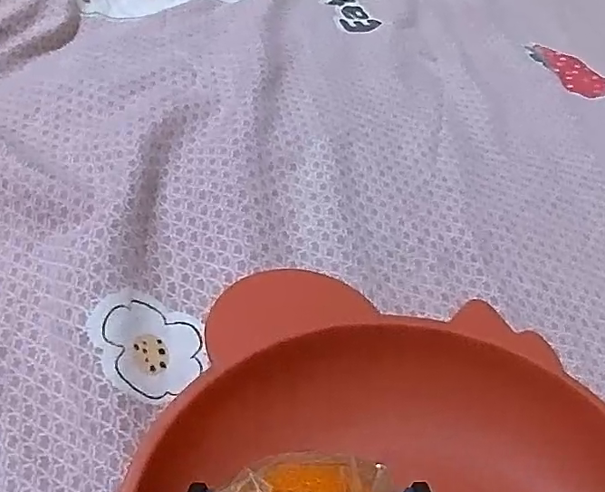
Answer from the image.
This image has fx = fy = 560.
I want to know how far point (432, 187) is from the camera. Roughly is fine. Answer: 21 centimetres.
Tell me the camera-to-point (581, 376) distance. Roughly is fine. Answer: 17 centimetres.
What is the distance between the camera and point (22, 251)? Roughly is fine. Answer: 16 centimetres.
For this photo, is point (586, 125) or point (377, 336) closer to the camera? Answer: Point (377, 336).
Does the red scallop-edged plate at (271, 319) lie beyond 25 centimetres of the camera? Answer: No.
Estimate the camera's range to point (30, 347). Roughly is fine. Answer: 14 centimetres.
